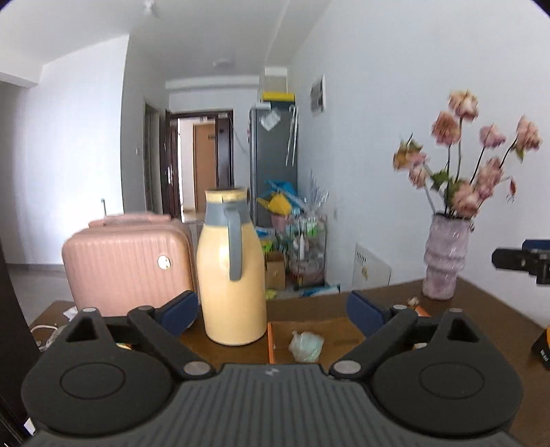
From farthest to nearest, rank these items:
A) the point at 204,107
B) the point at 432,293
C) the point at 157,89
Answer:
1. the point at 204,107
2. the point at 157,89
3. the point at 432,293

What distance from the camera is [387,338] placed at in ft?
0.237

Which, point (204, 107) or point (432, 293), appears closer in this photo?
point (432, 293)

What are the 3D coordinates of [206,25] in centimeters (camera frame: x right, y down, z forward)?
(-72.4, -221.1, 204.7)

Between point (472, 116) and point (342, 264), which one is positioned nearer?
point (472, 116)

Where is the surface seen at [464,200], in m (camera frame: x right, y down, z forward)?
(0.389, -0.062, 0.418)

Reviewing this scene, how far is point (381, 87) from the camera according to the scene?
1.151 m

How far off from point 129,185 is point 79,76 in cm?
151.1

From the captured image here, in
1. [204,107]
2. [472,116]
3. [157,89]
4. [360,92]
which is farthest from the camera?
[204,107]

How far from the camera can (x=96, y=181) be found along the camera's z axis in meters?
2.219

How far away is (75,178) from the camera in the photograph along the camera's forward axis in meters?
2.150

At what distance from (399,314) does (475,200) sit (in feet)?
1.610

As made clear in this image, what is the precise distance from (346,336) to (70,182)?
301.2cm

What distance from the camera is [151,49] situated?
2.369 meters

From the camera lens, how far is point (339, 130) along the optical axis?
1.771m

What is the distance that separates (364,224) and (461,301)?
97.7cm

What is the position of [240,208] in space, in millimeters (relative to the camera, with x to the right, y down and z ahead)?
(-61, -39, 458)

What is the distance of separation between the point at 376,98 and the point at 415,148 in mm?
1034

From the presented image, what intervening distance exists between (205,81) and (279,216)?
2.892m

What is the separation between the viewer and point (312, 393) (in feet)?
0.163

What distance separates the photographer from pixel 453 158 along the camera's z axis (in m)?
0.742

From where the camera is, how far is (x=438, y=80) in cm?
73.3

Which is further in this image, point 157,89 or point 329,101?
point 157,89
